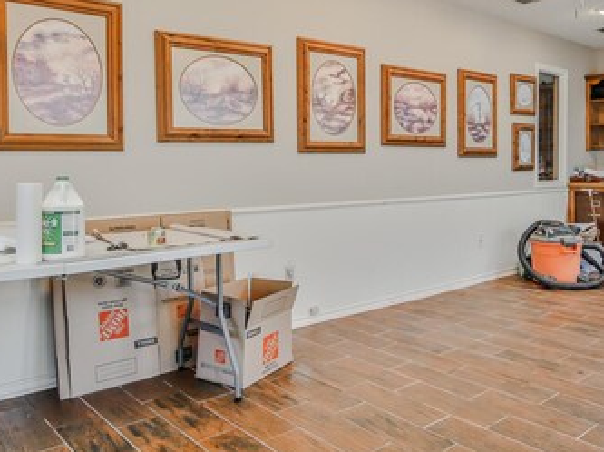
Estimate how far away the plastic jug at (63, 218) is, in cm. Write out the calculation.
Edge pixels: (63, 176), (62, 258)
Real span ≈ 31.4 cm
Span in the image = sqrt((63 - 62)^2 + (258 - 176)^2) = 82 px
Focal length ≈ 570 px
Distance = focal length * real span / span in the image = 570 * 31.4 / 82 = 218.3 cm
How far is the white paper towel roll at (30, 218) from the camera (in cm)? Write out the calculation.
Edge pixels: (28, 182), (27, 264)
Real span ≈ 30.1 cm
Span in the image = sqrt((28 - 27)^2 + (264 - 182)^2) = 82 px
Distance = focal length * real span / span in the image = 570 * 30.1 / 82 = 209.2 cm
